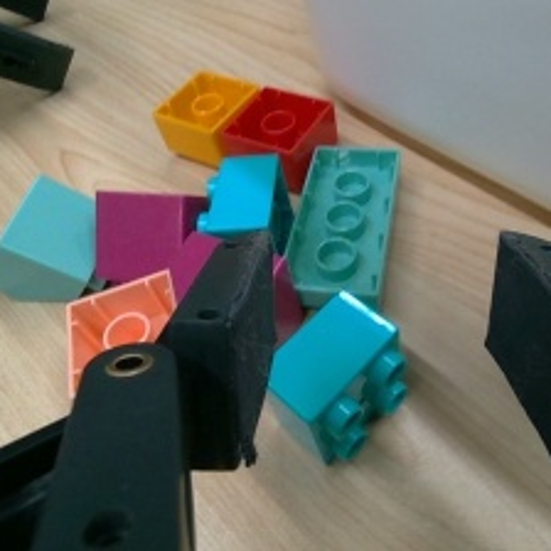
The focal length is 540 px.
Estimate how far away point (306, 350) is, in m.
0.129
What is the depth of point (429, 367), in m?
0.155
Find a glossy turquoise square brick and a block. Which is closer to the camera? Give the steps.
Glossy turquoise square brick: at (43, 261), depth ~ 16.8 cm
Block: at (335, 377), depth ~ 12.3 cm
Compare the depths: 12.3 < 16.8
Answer: block
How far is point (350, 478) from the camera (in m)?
0.138
